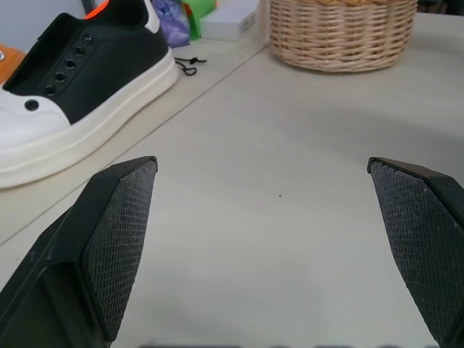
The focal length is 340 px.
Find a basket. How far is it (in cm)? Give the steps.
Position in the image: (356, 30)
Edge pixels: (270, 25), (416, 8)
Apparent size = √((416 − 270)² + (25 − 8)²) = 147 px
Physical size ≈ 18.4 cm
Distance = focal length × physical size / apparent size = 340 × 18.4 / 147 = 42.6 cm
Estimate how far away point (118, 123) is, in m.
0.349
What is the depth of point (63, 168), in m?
0.310
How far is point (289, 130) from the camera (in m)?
0.340
